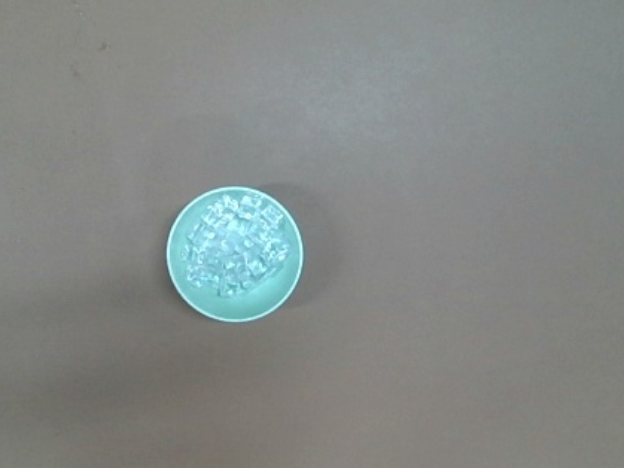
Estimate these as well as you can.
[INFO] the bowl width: 0.136 m.
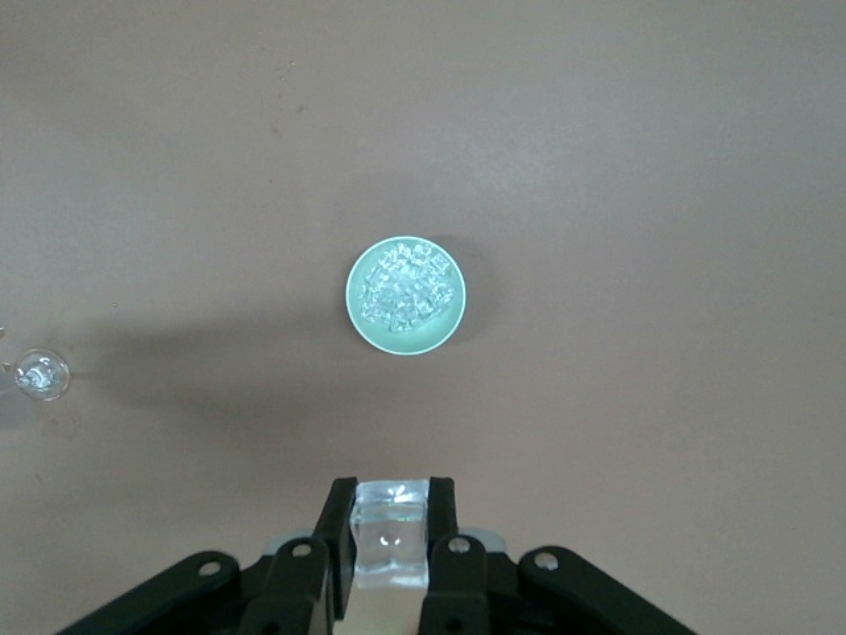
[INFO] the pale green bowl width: 0.139 m.
